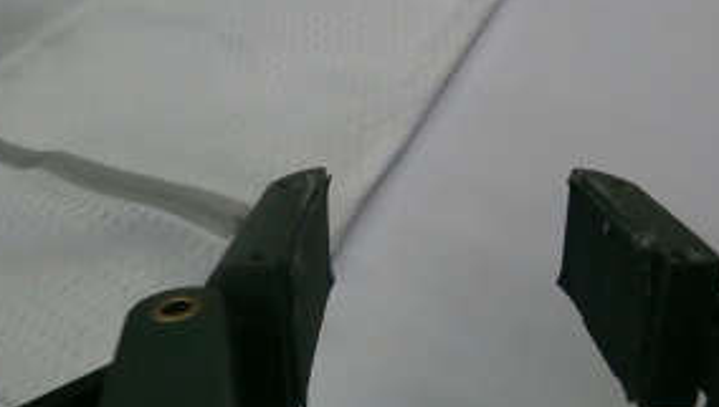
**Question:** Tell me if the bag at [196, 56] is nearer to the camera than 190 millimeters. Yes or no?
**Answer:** no

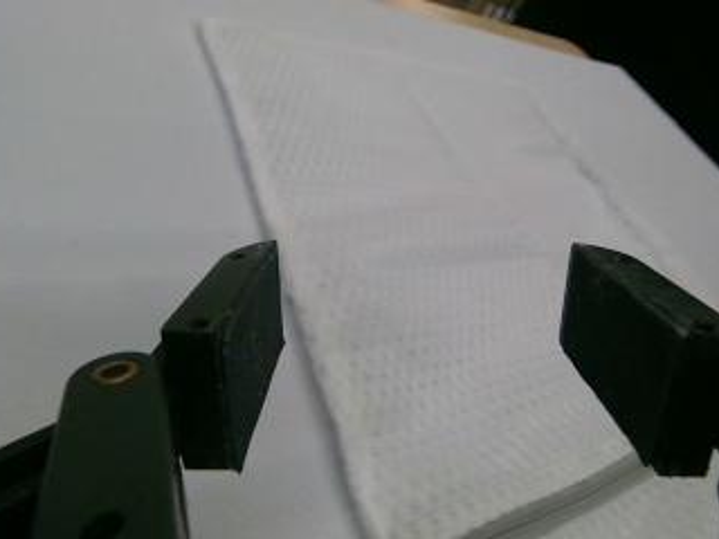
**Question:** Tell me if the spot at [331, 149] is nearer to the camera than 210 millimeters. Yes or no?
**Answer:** no

